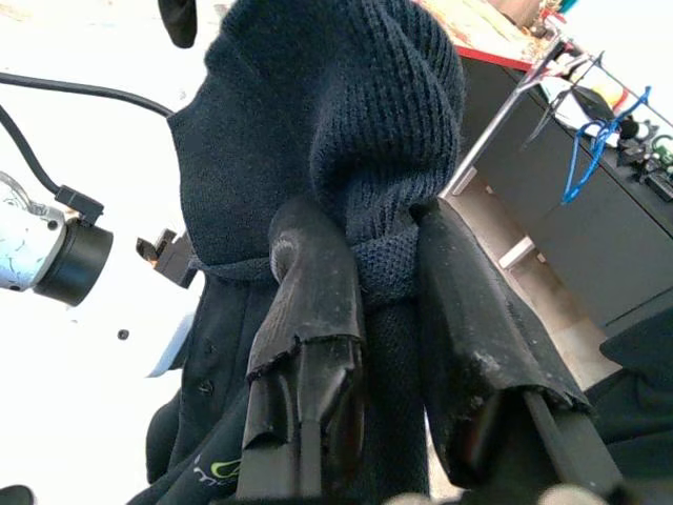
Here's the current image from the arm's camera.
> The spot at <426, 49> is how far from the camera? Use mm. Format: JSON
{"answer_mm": 69}
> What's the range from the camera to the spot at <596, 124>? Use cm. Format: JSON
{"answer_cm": 125.4}
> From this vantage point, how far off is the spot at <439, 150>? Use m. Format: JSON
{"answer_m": 0.073}
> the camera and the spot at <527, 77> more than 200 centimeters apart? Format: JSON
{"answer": false}
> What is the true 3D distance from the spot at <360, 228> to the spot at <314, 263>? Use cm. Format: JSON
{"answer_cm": 1.2}
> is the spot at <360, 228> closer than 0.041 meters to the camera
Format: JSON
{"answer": false}
